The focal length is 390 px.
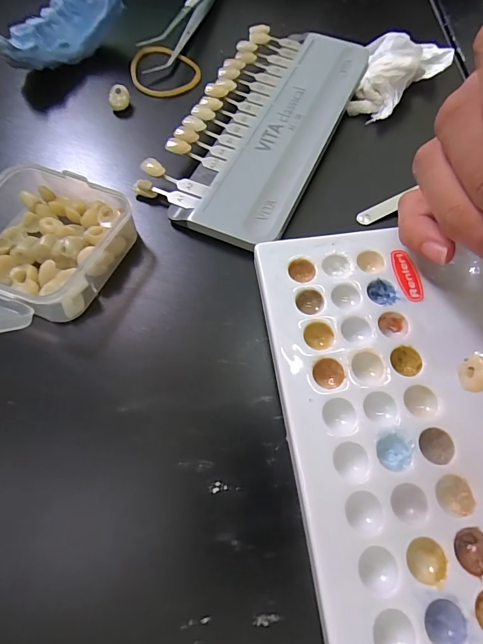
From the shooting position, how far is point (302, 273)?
148 millimetres

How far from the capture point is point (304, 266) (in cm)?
14.8

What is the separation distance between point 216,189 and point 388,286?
0.275ft

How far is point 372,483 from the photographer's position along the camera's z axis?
0.111 meters

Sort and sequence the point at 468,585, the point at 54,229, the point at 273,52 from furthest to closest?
the point at 273,52
the point at 54,229
the point at 468,585

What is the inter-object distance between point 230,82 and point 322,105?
0.160ft

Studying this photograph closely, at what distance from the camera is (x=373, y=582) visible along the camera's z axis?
101 mm

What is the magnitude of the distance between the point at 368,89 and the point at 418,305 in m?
0.130

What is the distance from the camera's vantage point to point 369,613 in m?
0.096

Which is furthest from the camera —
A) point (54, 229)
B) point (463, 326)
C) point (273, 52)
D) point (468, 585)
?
point (273, 52)

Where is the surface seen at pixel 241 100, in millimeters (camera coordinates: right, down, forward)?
(1, -114, 199)

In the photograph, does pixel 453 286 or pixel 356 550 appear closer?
pixel 356 550

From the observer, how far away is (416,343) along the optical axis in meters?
0.129

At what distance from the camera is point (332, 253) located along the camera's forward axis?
0.148 meters

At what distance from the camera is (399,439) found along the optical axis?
11.6cm

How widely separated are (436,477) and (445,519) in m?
0.011

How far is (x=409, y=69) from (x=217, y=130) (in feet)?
0.343

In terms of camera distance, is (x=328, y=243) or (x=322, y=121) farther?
(x=322, y=121)

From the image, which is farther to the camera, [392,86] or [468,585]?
[392,86]

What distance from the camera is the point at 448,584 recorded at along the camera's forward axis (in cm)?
9.8

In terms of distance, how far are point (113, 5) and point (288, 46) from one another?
0.098 meters

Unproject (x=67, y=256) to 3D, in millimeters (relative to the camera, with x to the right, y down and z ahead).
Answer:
(-66, -25, 154)

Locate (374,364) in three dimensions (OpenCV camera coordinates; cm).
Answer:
(4.5, 1.4, 12.9)
